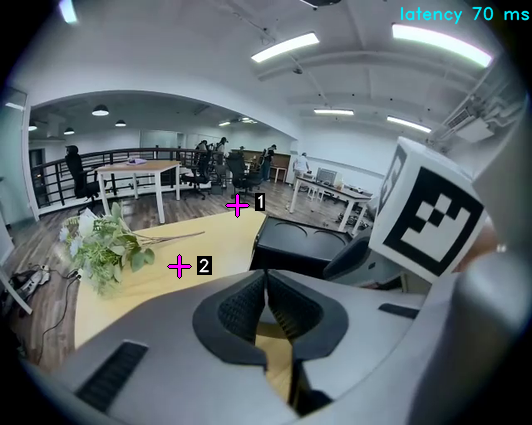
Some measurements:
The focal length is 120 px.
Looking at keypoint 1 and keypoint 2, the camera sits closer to keypoint 2.
